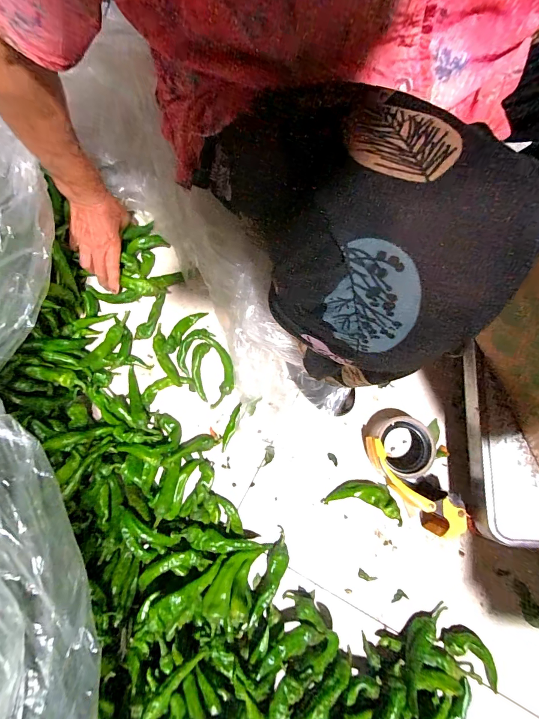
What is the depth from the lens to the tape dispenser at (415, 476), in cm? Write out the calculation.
Edge pixels: (374, 413), (465, 533)
Actual size across the line of sight ~ 21.7 cm
Size in pixels = sqrt((465 - 374)**2 + (533 - 413)**2) = 151 px
Focal length ~ 350 px
Depth = focal length * actual size / size in pixels = 350 * 21.7 / 151 = 50.3 cm
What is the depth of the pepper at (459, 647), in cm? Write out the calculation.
Edge pixels: (441, 630), (497, 678)
Actual size across the line of sight ~ 10.0 cm
Size in pixels = sqrt((497 - 441)**2 + (678 - 630)**2) = 74 px
Depth = focal length * actual size / size in pixels = 350 * 10.0 / 74 = 47.3 cm
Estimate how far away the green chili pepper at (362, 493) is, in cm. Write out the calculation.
Edge pixels: (321, 500), (402, 524)
Actual size across the line of sight ~ 12.3 cm
Size in pixels = sqrt((402 - 321)**2 + (524 - 500)**2) = 84 px
Depth = focal length * actual size / size in pixels = 350 * 12.3 / 84 = 51.2 cm
